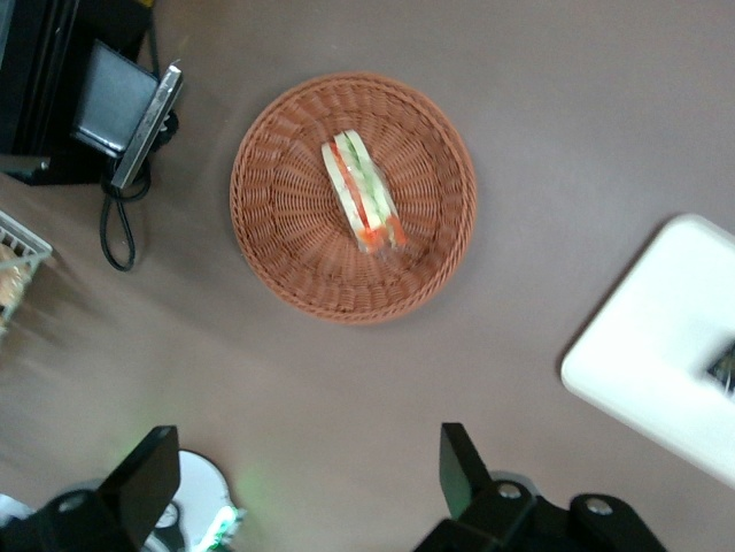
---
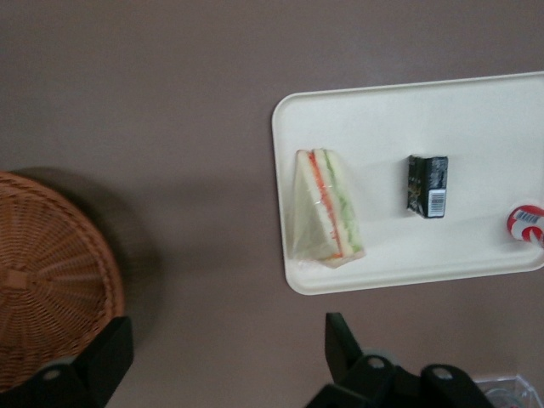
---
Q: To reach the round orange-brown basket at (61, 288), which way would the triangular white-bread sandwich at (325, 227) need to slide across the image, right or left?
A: left
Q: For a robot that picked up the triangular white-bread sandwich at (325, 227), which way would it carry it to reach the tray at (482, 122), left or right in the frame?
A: right
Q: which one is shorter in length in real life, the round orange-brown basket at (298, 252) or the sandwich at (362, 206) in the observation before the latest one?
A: the sandwich
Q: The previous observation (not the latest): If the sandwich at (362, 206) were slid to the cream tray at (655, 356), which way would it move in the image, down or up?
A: down
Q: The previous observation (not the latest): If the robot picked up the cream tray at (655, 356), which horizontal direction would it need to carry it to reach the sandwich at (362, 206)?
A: left
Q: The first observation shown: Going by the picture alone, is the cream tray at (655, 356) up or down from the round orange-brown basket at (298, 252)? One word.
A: down
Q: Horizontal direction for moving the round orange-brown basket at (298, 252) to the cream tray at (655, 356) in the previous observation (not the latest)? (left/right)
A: right
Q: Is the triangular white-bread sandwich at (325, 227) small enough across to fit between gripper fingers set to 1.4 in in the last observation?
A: no
